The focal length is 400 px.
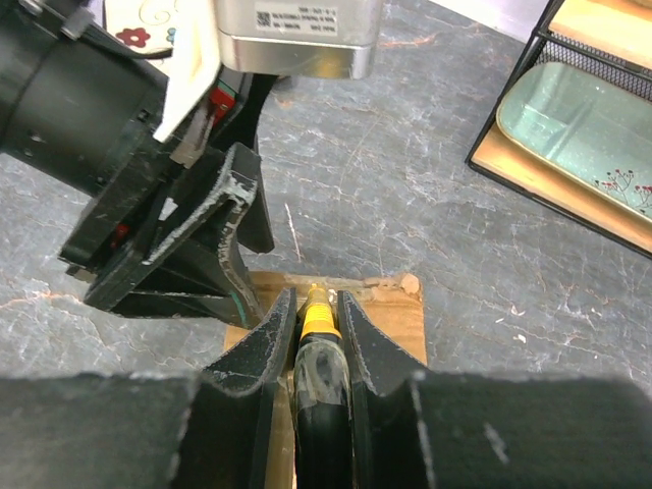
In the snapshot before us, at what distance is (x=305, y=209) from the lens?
0.41m

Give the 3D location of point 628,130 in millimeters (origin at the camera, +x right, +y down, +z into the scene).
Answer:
(315, -119, 409)

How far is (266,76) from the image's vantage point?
16.8 centimetres

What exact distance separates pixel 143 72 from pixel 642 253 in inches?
17.57

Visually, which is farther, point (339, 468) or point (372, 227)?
point (372, 227)

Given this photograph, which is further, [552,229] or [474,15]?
[474,15]

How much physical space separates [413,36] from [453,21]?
2.49 inches

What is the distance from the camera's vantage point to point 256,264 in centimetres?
38.2

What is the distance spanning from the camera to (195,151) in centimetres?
12.2

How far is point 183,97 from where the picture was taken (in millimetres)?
111

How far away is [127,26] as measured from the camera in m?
0.51

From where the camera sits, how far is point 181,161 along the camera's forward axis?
123 millimetres

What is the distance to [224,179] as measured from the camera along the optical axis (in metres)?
0.12

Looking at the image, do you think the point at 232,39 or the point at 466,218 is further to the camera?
the point at 466,218

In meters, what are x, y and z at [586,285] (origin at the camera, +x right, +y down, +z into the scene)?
(0.246, 0.038, 0.370)

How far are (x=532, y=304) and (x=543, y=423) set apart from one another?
1.232ft

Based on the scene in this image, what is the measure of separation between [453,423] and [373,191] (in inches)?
15.43
